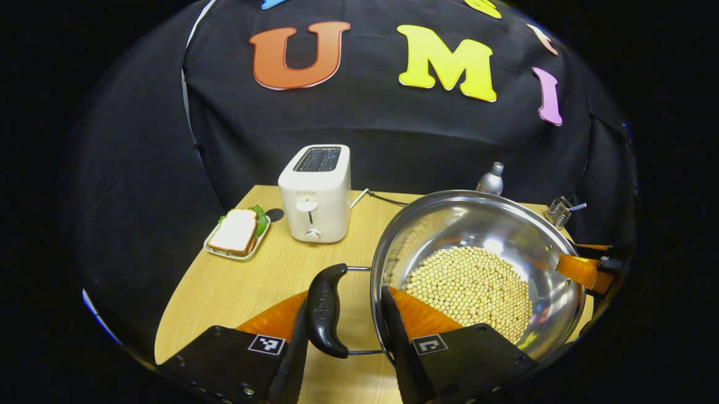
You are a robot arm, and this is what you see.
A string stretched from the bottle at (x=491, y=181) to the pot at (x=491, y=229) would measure 216 millimeters.
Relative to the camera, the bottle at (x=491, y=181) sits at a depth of 369 millimeters.
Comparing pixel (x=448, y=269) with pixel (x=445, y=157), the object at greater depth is pixel (x=445, y=157).
